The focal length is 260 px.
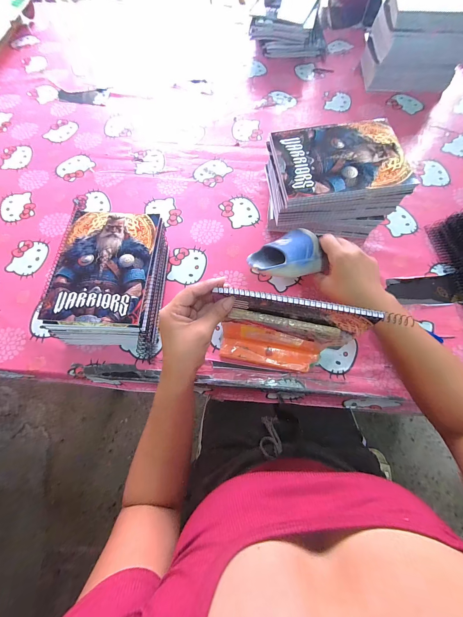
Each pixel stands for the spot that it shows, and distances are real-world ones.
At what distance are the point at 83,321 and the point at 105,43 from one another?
0.976 m

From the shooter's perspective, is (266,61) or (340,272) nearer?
(340,272)

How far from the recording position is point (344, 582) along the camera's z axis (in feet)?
0.575

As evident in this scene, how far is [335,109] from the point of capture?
0.679 metres

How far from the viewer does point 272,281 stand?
0.491 m

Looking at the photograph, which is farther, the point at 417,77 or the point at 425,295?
the point at 417,77

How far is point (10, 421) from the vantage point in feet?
3.981

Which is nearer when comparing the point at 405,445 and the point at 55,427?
the point at 405,445

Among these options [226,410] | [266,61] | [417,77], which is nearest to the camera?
[226,410]

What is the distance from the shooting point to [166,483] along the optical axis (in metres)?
0.311

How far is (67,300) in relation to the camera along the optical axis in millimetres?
387

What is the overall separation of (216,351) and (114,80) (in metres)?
0.828

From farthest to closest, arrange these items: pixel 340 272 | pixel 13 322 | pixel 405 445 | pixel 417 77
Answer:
pixel 405 445
pixel 417 77
pixel 13 322
pixel 340 272

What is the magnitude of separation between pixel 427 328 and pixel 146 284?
0.473 metres

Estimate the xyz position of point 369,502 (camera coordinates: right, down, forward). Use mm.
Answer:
(117, 164, 221)

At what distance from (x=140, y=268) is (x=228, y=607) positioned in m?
0.375

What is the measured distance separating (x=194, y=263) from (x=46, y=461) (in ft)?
4.277

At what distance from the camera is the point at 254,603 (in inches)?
6.60

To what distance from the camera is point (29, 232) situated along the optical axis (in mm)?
548

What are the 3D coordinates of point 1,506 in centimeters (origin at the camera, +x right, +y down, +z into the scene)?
(-103.0, 88.8, 117.4)

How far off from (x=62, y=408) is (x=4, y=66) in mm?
1274

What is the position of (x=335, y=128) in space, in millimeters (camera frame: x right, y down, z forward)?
(174, -302, 440)

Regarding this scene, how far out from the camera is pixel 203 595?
0.565 feet
